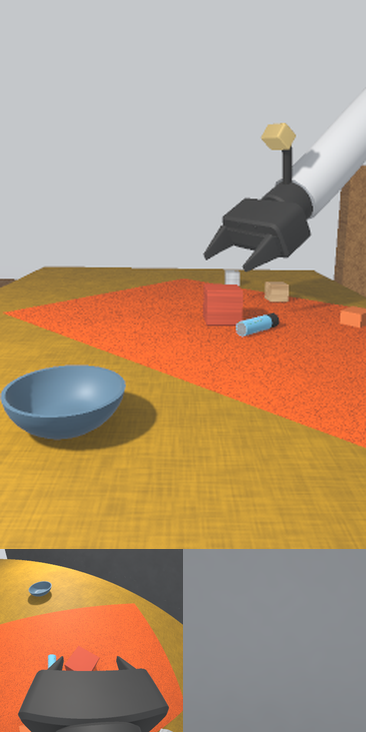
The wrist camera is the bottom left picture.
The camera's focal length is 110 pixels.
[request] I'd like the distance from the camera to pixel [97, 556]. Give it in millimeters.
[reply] ~490 mm
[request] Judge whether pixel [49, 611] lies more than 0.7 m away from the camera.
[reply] no
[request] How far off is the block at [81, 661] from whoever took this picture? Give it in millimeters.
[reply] ~200 mm
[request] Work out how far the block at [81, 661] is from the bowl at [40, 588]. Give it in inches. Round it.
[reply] ~13 in
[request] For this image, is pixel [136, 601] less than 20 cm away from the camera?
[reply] no
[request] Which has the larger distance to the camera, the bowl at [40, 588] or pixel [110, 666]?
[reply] the bowl at [40, 588]
